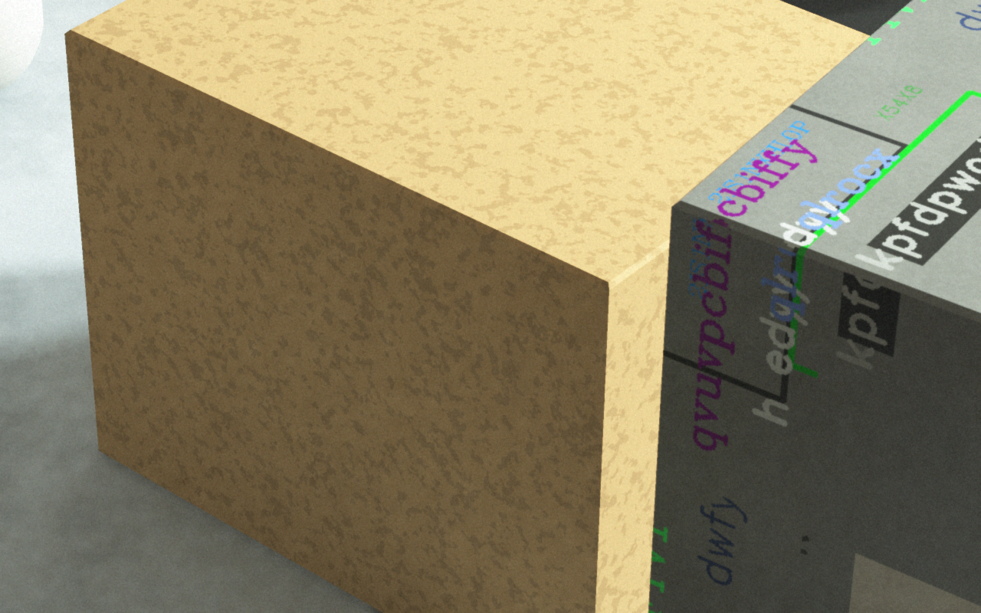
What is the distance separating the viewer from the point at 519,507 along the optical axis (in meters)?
0.517

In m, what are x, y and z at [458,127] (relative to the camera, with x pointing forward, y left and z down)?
(0.514, 0.006, -0.031)

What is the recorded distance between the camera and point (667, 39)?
540mm

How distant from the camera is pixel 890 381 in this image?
1.170 feet

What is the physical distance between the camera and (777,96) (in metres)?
0.524

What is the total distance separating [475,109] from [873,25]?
25.1 cm

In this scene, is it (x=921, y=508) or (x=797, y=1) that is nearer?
(x=921, y=508)

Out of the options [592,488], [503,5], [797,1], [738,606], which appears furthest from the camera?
[797,1]

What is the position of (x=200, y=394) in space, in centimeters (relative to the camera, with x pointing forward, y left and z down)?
(56.4, 5.5, 1.7)

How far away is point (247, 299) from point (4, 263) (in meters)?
0.128

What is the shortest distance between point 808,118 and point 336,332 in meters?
0.166

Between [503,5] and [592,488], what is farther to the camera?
[503,5]

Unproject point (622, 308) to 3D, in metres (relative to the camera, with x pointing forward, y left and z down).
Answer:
(0.482, -0.022, 0.000)

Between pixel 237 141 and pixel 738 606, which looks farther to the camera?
pixel 237 141

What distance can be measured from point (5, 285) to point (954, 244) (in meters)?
0.331

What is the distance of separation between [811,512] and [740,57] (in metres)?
0.175

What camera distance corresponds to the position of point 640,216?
0.492m

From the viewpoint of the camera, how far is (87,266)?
569 millimetres

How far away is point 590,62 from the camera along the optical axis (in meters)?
0.533

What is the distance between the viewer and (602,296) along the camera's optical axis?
47.8cm

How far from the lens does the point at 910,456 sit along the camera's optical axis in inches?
14.19

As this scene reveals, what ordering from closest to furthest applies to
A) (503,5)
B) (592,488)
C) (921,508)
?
(921,508)
(592,488)
(503,5)

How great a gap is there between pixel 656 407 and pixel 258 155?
0.272 feet
